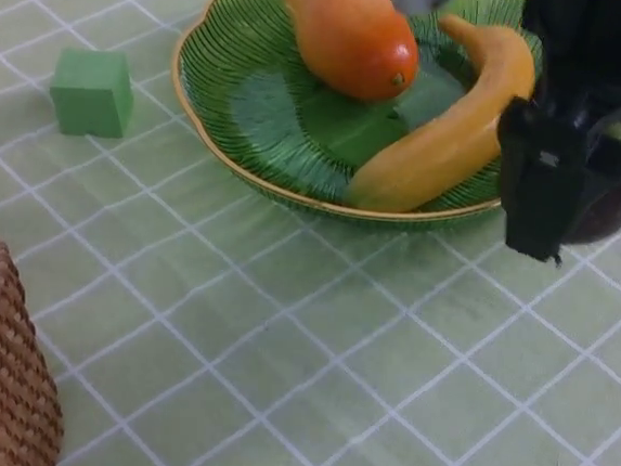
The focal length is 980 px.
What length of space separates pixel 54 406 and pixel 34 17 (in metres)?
0.316

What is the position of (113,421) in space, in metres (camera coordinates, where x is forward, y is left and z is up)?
(0.430, 0.085, -0.082)

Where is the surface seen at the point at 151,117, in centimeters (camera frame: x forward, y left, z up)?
(56.9, 9.0, 6.5)

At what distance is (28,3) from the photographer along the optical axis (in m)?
0.645

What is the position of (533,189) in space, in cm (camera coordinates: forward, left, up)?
(37.8, -8.7, 1.7)

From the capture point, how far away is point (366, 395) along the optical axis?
17.22 inches

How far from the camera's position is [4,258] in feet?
1.142

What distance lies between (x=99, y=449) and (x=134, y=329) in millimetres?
64

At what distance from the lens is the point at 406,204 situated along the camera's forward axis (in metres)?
0.496

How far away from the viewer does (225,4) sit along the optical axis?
58.5 centimetres

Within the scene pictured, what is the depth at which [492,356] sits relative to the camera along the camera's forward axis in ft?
1.475

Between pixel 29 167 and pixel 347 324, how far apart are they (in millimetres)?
199

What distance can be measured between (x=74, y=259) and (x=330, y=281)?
0.415 feet

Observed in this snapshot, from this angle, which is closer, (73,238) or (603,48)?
(603,48)

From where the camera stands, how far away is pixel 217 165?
54.3 cm

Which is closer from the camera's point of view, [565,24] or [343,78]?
[565,24]

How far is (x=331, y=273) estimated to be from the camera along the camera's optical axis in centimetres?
48.6

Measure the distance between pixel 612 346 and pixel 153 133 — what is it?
0.905 feet

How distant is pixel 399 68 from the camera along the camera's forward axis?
546 mm

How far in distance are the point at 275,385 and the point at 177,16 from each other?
0.290m
